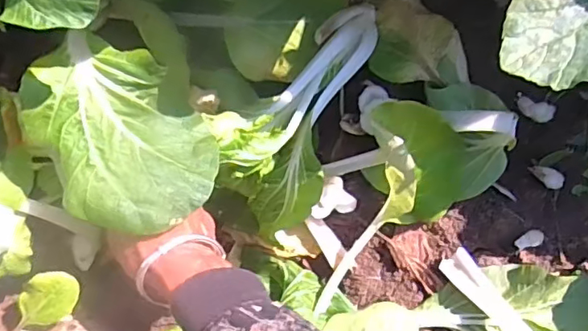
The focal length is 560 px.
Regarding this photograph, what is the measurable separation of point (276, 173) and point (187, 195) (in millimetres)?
93

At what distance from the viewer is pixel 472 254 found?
0.46m

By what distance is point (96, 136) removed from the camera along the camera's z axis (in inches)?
14.13

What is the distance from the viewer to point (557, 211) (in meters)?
0.45

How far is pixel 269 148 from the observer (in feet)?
1.39

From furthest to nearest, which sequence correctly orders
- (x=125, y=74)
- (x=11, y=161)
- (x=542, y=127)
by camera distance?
(x=542, y=127), (x=11, y=161), (x=125, y=74)

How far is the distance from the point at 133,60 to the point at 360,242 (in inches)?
9.02

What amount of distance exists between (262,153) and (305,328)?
154 mm

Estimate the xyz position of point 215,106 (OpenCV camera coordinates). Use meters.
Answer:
(-0.063, -0.048, 0.460)

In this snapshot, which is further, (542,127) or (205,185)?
(542,127)

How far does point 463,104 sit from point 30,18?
12.04 inches

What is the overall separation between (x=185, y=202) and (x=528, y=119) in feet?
0.92

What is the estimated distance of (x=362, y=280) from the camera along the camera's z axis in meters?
0.48

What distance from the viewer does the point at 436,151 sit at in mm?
445

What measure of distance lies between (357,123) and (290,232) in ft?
0.38

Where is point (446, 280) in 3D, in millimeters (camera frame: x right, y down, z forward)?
(127, 97, 458)

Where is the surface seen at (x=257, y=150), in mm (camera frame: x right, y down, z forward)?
(-26, -11, 416)

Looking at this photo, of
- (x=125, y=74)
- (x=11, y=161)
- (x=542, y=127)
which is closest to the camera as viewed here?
(x=125, y=74)

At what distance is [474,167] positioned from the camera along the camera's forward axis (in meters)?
0.43

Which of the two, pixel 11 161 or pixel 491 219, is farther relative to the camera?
pixel 491 219

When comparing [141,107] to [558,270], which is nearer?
[141,107]

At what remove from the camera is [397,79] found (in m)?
0.45

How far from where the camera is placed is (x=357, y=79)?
0.47m
